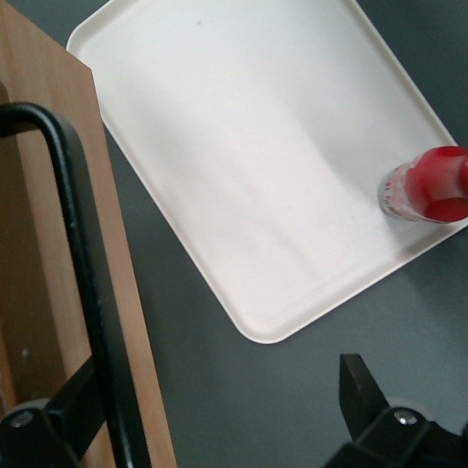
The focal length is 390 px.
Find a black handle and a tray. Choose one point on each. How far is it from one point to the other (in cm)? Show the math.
Black handle: at (7, 120), depth ~ 13.7 cm
Tray: at (258, 107), depth ~ 38.5 cm
Difference in the image plane ~ 12.8 cm
Depth difference = 38.5 - 13.7 = 24.8 cm
Straight-line distance = sqrt(difference in the image plane**2 + depth difference**2) = sqrt(12.8**2 + 24.8**2) = 27.9 cm
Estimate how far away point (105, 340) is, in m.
0.122
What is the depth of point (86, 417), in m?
0.117
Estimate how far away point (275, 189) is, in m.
0.387
